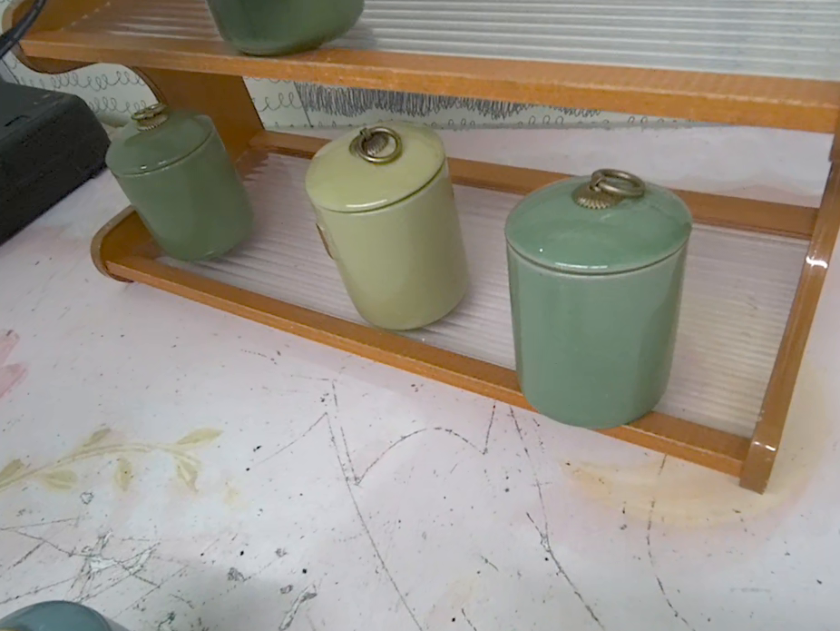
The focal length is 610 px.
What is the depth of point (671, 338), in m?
0.277
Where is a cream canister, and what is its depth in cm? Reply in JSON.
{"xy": [387, 231], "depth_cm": 32.3}
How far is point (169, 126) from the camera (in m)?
0.410
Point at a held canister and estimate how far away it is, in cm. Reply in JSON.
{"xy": [285, 9], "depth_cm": 27.8}
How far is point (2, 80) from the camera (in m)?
0.690
